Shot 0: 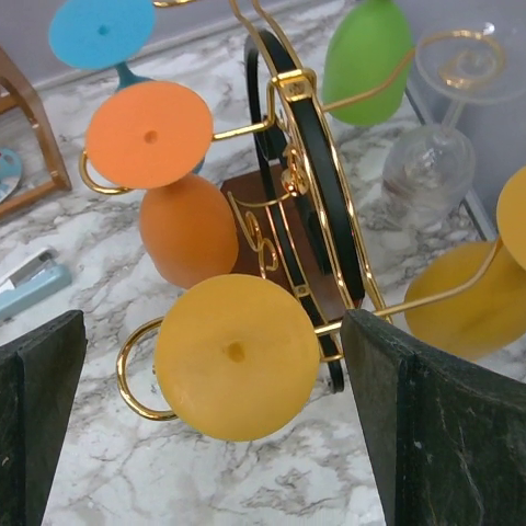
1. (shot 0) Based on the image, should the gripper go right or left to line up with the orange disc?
left
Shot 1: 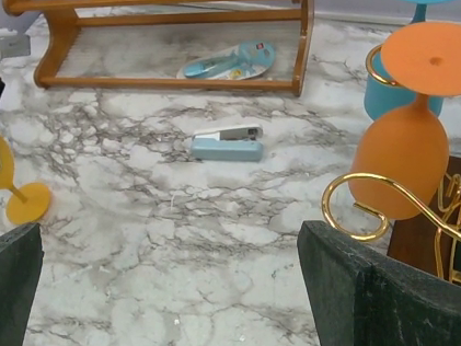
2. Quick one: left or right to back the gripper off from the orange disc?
left
